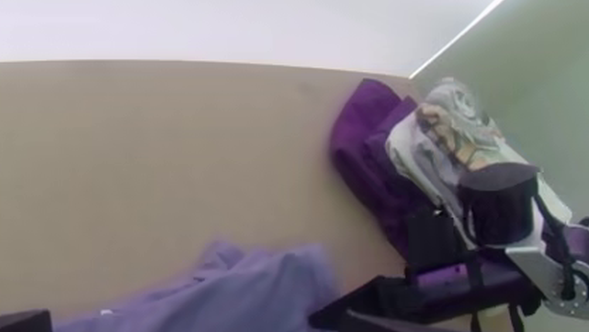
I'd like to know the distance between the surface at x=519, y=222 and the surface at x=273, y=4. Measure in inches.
20.2 in
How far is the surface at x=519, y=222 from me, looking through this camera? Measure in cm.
38.1 cm
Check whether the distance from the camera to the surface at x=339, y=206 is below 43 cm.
no
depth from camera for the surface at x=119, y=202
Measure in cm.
42.5 cm
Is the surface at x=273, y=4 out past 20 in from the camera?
yes
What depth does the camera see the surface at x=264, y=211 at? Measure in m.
0.529 m
